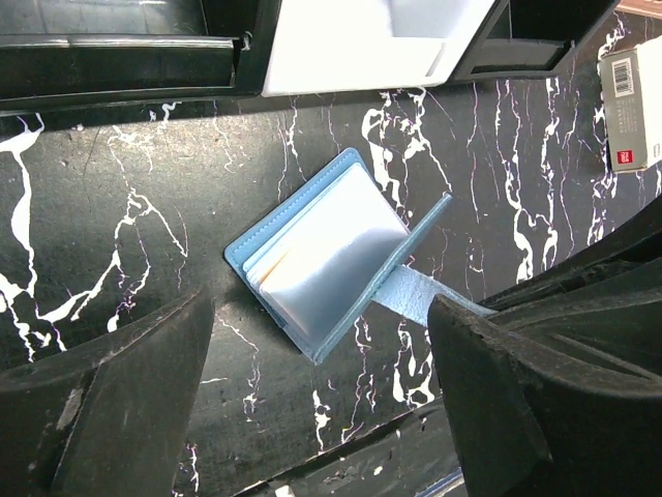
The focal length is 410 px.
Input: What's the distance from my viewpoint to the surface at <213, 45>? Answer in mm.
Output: 161 mm.
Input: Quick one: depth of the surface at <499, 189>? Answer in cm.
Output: 32.6 cm.
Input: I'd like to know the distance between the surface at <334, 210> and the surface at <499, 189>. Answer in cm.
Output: 16.1 cm.
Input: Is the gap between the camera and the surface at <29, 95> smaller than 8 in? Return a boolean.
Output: True
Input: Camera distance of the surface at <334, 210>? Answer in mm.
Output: 242 mm.
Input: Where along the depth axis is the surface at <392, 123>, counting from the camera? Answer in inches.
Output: 10.4 in.
